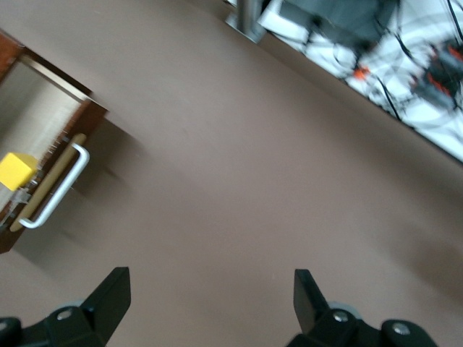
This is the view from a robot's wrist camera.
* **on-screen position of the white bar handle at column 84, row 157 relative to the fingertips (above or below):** above
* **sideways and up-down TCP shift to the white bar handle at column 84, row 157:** left 0.245m, then up 0.052m
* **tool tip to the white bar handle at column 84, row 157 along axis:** 0.331m
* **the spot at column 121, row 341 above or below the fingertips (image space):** below
